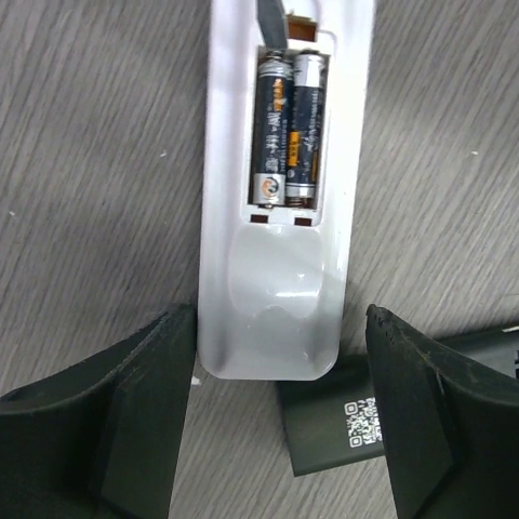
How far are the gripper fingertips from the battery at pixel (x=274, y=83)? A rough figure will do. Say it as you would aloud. seven centimetres
